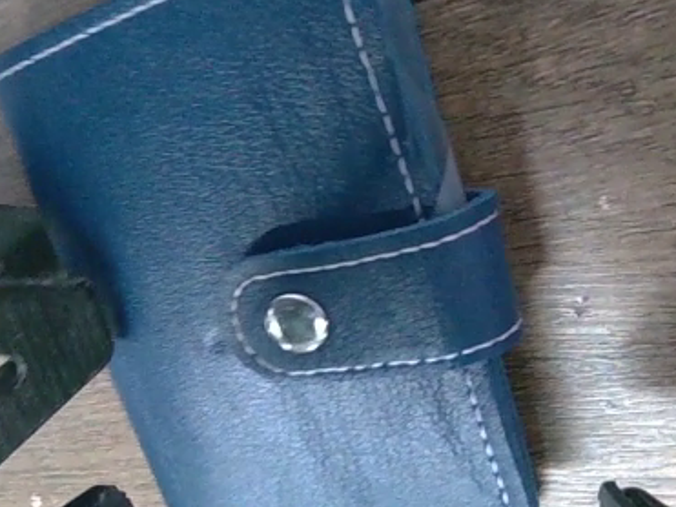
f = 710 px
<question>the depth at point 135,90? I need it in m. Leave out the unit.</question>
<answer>0.106</answer>
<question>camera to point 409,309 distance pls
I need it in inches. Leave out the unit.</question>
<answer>3.8</answer>
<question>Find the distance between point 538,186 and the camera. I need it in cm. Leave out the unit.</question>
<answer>10.9</answer>
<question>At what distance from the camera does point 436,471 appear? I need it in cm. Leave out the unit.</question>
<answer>11.0</answer>
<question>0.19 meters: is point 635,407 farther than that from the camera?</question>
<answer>No</answer>
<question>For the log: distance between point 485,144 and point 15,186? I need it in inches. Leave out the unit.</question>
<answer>4.1</answer>
